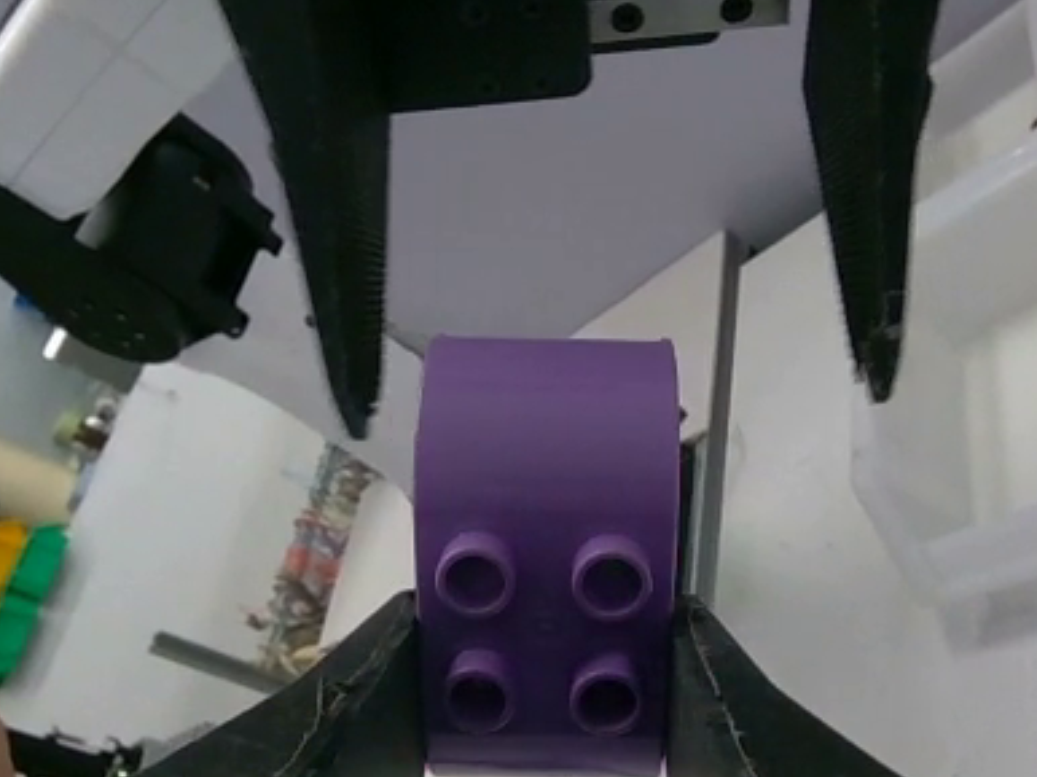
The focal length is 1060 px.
the purple lego at <549, 436>_width: 1.2 in
length (the purple lego at <549, 436>): 2.2 in
viewer distance to the purple lego at <549, 436>: 5.0 in
